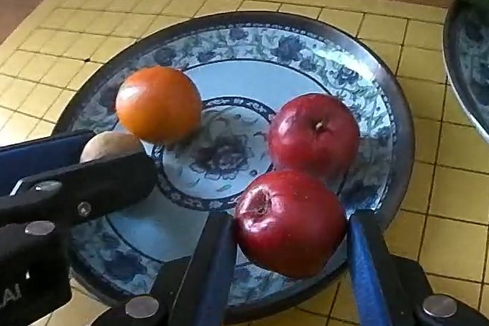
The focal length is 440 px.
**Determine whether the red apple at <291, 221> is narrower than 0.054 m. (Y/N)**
Y

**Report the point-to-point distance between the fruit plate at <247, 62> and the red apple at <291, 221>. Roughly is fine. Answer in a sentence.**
From the fruit plate at <247, 62> to the red apple at <291, 221> it is 0.11 m.

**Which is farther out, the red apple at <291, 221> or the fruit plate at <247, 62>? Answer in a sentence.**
Between the red apple at <291, 221> and the fruit plate at <247, 62>, the more distant from the lens is the fruit plate.

